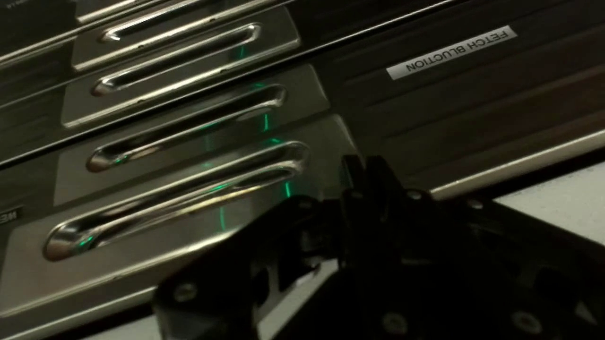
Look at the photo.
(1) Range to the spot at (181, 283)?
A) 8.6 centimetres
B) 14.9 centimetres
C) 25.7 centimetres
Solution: A
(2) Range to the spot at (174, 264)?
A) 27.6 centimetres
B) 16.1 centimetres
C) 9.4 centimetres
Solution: B
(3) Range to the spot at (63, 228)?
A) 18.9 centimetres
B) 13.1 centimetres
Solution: A
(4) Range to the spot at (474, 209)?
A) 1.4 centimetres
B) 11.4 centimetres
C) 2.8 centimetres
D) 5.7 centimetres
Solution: B
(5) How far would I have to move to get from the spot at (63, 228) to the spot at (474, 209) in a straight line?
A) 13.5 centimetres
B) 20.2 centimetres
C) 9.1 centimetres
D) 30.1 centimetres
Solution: B
